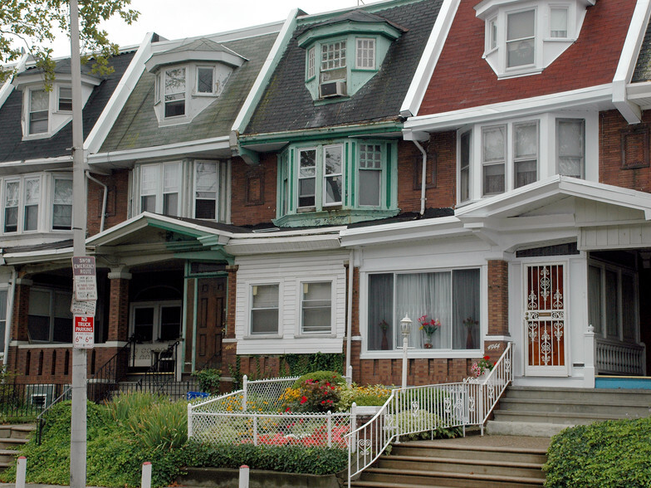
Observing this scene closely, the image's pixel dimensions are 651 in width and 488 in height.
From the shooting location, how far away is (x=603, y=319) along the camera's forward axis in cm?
1862

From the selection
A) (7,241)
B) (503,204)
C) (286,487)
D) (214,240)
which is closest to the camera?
(286,487)

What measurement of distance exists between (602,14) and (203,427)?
1204cm

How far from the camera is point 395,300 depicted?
801 inches

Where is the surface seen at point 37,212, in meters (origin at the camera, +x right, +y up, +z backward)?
(-7.78, 0.86, -25.87)

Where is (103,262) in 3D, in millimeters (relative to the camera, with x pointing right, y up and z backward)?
(-5509, -463, -23710)

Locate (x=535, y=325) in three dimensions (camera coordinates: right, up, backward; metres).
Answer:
(4.10, -1.59, -18.52)

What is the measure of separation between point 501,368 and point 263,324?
6.47 metres

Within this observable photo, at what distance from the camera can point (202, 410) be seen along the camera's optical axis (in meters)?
17.2

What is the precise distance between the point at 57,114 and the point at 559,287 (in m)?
15.5

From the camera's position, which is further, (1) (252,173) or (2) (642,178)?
(1) (252,173)

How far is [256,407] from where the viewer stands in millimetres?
18326

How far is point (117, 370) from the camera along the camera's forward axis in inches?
913

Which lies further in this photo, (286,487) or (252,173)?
(252,173)

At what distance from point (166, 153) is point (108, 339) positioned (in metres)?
4.89

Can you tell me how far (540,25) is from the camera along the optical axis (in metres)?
20.2

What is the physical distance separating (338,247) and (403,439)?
6.26 meters

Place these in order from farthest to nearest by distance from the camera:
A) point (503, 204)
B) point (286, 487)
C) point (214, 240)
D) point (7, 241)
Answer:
point (7, 241) > point (214, 240) > point (503, 204) > point (286, 487)

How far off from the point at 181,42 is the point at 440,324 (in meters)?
12.4

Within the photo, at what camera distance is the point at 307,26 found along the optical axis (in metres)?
25.3

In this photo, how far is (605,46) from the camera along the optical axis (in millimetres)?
19586

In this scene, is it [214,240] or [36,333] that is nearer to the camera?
[214,240]

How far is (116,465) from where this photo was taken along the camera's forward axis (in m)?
16.6
